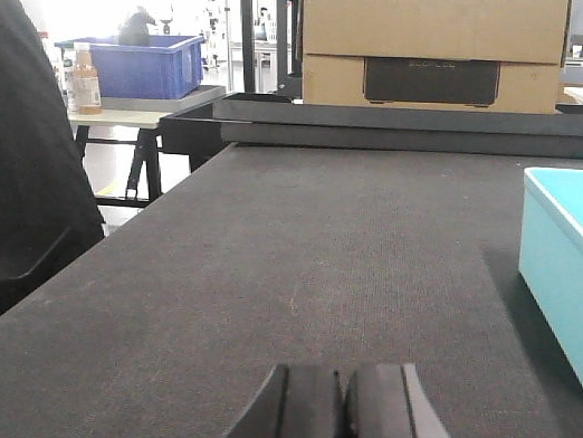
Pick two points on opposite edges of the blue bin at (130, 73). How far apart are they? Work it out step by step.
True size ≈ 13.9 cm
Edge pixels: (130, 46), (130, 97)
Size in pixels = 97 − 46 = 51 px
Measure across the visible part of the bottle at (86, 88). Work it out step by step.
True size ≈ 18.1 cm
Edge pixels: (81, 43), (89, 113)
Size in pixels = √((89 − 81)² + (113 − 43)²) = 70 px
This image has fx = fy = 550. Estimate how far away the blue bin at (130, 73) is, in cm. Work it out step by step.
Distance = focal length × true size / size in pixels = 550 × 13.9 / 51 = 149.9 cm
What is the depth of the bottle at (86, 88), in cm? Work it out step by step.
Distance = focal length × true size / size in pixels = 550 × 18.1 / 70 = 142.2 cm
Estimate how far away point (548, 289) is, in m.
0.438
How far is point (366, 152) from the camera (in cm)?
102.0
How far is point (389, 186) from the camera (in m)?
0.816
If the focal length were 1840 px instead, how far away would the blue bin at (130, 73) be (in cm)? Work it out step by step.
Distance = focal length × true size / size in pixels = 1840 × 13.9 / 51 = 501.5 cm
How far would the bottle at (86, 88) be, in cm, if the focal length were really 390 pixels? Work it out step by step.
Distance = focal length × true size / size in pixels = 390 × 18.1 / 70 = 100.8 cm
